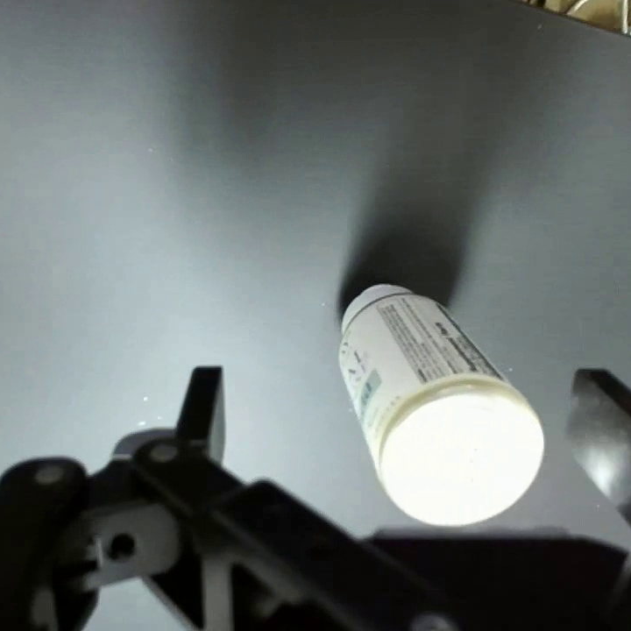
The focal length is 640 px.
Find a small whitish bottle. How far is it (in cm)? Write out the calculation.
Position in the image: (417, 350)
Edges: (371, 457), (485, 355)
Size in pixels = sqrt((485 - 371)^2 + (457 - 355)^2) = 153 px
Real size ≈ 5.0 cm
Distance from the camera = focal length * real size / size in pixels = 640 * 5.0 / 153 = 20.9 cm
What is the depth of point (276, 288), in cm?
28.7
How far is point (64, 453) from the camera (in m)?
0.310
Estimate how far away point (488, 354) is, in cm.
30.5
